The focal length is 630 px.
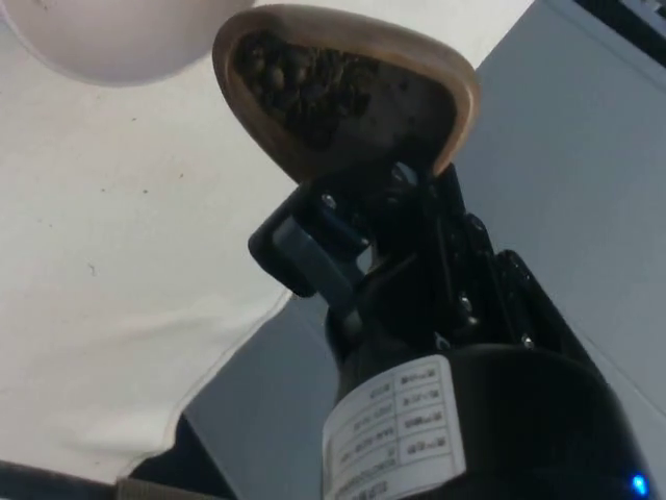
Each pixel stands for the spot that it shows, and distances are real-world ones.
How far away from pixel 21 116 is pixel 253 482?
1.229m

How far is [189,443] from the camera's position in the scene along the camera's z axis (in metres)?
1.479

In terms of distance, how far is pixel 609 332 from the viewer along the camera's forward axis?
1.054 meters

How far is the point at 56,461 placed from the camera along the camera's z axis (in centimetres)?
63.5

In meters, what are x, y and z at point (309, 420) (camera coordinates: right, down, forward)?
(-0.054, 0.338, 1.349)

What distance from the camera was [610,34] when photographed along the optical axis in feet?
3.568

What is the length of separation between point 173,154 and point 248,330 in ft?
1.032

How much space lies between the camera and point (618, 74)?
107.9cm

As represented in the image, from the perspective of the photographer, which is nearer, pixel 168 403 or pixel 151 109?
pixel 151 109

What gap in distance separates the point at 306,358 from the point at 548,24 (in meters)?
0.806

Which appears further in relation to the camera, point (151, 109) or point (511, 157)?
point (511, 157)

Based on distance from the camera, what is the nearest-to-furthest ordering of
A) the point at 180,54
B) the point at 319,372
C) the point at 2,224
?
the point at 180,54 → the point at 2,224 → the point at 319,372

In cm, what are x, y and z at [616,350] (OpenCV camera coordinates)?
(46.1, 14.6, 104.6)

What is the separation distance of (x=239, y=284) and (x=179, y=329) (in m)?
0.070

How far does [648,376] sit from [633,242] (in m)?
0.217

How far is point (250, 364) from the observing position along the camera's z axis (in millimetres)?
1445

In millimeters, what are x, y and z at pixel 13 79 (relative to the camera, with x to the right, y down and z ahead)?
(-156, -88, 309)

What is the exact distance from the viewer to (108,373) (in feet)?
1.884

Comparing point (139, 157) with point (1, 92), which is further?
point (139, 157)

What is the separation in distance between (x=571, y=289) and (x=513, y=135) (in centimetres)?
29.6

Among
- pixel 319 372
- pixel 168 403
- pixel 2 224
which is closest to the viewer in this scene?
pixel 2 224

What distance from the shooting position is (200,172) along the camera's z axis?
44.8 centimetres

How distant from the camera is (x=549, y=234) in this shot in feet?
3.671
